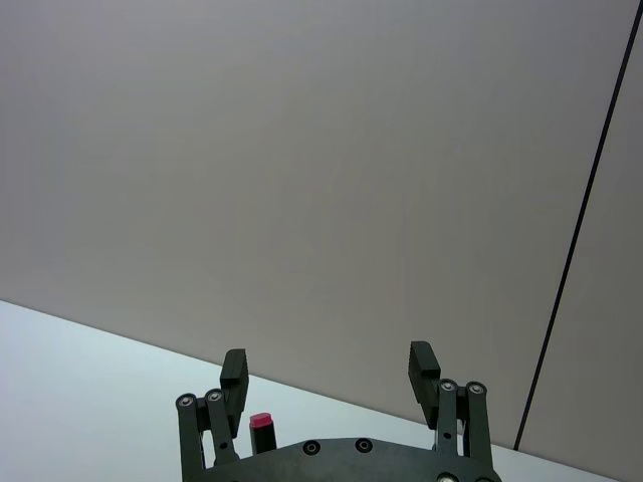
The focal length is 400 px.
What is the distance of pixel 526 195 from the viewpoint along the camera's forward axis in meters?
0.377

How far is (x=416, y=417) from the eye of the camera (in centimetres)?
46.6

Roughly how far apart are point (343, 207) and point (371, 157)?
0.062m

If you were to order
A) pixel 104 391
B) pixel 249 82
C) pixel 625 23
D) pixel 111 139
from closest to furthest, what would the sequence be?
pixel 625 23, pixel 249 82, pixel 104 391, pixel 111 139

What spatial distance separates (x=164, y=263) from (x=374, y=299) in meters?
0.287

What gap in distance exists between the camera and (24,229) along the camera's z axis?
23.75 inches

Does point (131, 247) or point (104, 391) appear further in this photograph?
point (131, 247)

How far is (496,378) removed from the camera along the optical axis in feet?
1.399

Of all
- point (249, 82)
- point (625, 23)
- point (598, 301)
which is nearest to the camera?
point (625, 23)

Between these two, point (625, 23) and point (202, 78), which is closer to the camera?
point (625, 23)

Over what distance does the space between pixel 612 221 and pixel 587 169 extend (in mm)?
54

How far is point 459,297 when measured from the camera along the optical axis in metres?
0.420

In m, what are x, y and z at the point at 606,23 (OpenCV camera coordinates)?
(0.241, -0.183, 0.330)

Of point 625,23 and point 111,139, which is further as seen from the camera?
point 111,139

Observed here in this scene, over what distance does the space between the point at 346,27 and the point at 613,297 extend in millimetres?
370

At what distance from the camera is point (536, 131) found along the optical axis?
36.3cm

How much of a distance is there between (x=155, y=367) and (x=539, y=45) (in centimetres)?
56.4

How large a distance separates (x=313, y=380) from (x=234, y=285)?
0.157 meters

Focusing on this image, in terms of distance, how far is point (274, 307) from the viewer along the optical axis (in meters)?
0.495

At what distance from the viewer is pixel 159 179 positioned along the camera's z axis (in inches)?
19.91

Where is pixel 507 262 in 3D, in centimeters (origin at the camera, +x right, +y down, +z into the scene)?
(19.0, 2.1, 39.7)

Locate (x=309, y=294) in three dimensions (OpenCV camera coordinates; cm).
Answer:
(-1.1, 6.4, 47.6)

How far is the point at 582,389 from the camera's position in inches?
15.79
